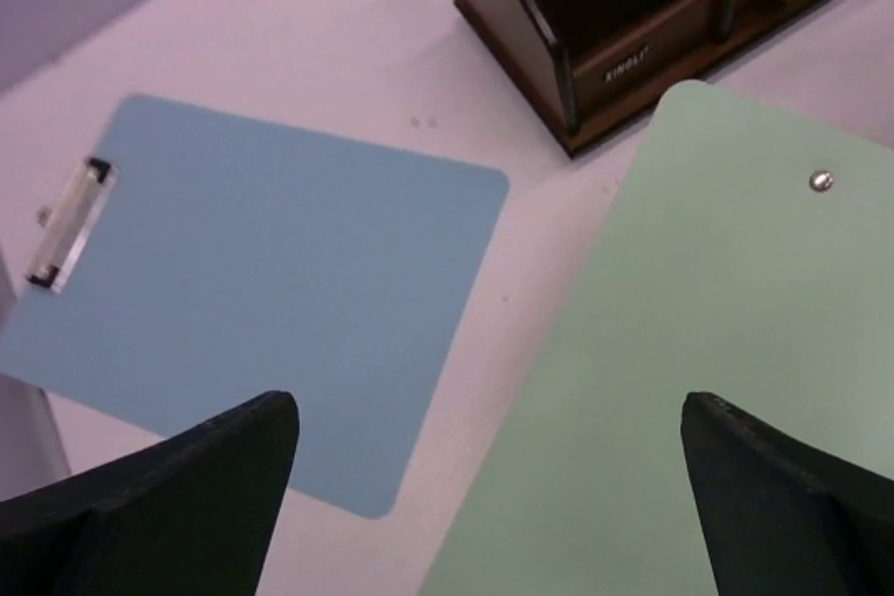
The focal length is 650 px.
- What forward distance along the gripper's axis separates the fingertips from the pale-green clipboard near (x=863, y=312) (cm)? Digits only.
= 8.2
- how far sideways is the pale-green clipboard from the tool tip
In cm, please. Digits only. Positive means right.
= +14.0
